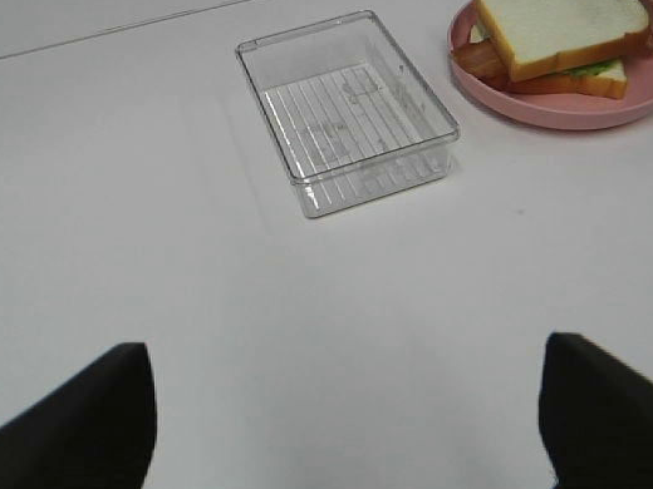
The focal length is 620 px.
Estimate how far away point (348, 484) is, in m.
0.342
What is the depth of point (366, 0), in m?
0.679
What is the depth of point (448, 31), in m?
0.573
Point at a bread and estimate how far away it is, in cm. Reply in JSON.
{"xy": [555, 23], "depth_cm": 52.9}
